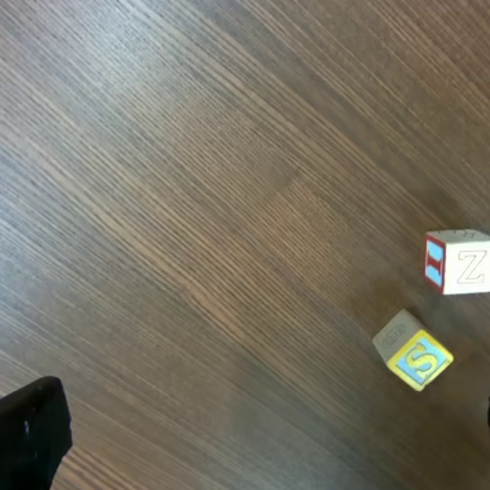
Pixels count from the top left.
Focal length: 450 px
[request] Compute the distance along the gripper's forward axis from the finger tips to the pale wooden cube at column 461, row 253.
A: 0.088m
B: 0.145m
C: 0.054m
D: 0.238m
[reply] B
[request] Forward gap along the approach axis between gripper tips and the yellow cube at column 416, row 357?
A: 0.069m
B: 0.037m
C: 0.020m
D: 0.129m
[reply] D
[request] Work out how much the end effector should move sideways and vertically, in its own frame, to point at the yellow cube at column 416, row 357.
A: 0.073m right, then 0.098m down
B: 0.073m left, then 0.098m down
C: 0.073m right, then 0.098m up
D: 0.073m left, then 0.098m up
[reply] A
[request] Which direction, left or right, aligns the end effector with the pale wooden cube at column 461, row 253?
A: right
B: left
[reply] A
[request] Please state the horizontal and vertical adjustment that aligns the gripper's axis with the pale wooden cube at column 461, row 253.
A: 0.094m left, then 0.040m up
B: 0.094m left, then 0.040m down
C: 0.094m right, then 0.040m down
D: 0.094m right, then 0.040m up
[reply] C
